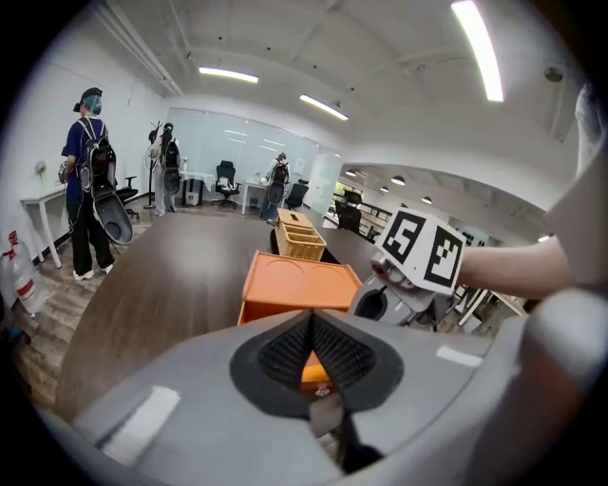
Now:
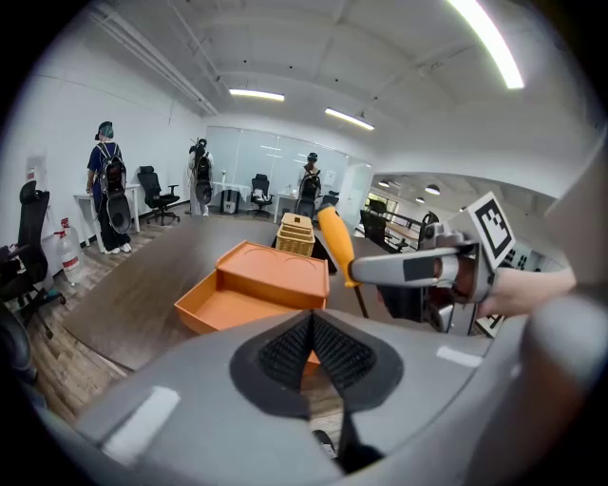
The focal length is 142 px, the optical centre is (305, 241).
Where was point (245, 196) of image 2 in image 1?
[209, 186]
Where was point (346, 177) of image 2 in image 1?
[315, 165]
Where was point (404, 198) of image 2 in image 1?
[369, 187]
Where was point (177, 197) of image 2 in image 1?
[135, 191]
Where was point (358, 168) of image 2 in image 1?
[327, 157]
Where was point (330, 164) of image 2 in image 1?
[299, 152]
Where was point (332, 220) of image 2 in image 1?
moved
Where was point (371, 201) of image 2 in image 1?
[347, 192]
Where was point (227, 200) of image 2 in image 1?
[189, 191]
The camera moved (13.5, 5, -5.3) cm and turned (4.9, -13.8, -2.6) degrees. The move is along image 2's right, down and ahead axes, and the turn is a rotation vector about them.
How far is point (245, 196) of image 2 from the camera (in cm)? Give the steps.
Match in image 1: (209, 186)
Lens distortion: too large to triangulate
Depth ≈ 340.5 cm
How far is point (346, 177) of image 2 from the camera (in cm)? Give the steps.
Match in image 1: (315, 165)
Lens distortion: small
Without the rotation = (315, 165) rotated by (-4.9, 13.8, 2.6) degrees = (353, 178)
Parallax in x = 353 − 346 = 7 px, too small to triangulate
Depth ≈ 410.9 cm
